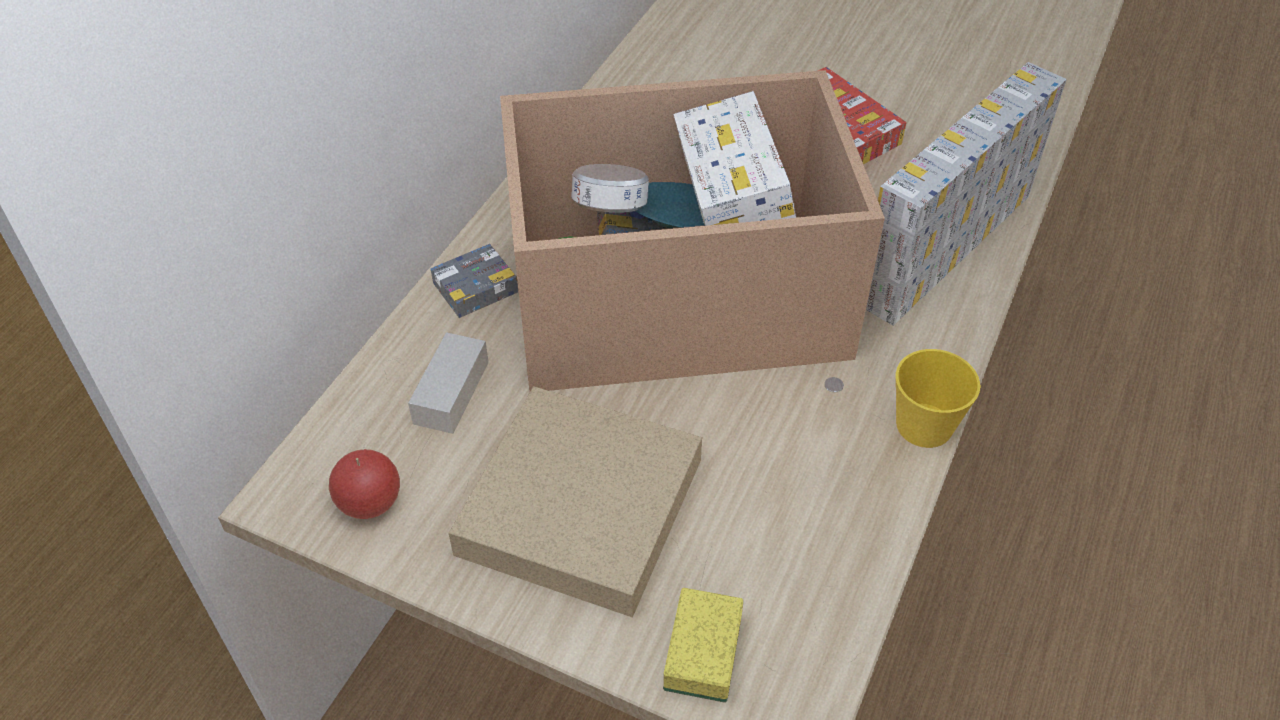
Find the depth of the box near [578, 500].
[a] 1.93 m [b] 1.20 m
Answer: b
What's nearer the camera in this picture, the cup near [933, 390] or the spot at pixel [1062, 559]?
[a] the cup near [933, 390] [b] the spot at pixel [1062, 559]
Answer: a
quick check: the spot at pixel [877, 710] or the spot at pixel [857, 447] closer to cam?
[a] the spot at pixel [877, 710] [b] the spot at pixel [857, 447]
Answer: b
Could you estimate how far the can near [609, 188] is from the camera?
[a] 0.81 m [b] 1.29 m [c] 2.05 m
Answer: b
What is the distance between the camera and the spot at pixel [549, 345]?
[a] 1.29 m [b] 0.87 m
Answer: a
Find the distance between the spot at pixel [599, 325] and the camera.
[a] 4.56 m [b] 2.42 m [c] 1.28 m
Answer: c
From the viewpoint of this shot, is the spot at pixel [682, 187] under 0.7 m away?
[a] Yes [b] No
Answer: b
Give the depth of the spot at pixel [567, 379] relative to the camera.
[a] 0.86 m [b] 0.55 m [c] 1.34 m
Answer: c
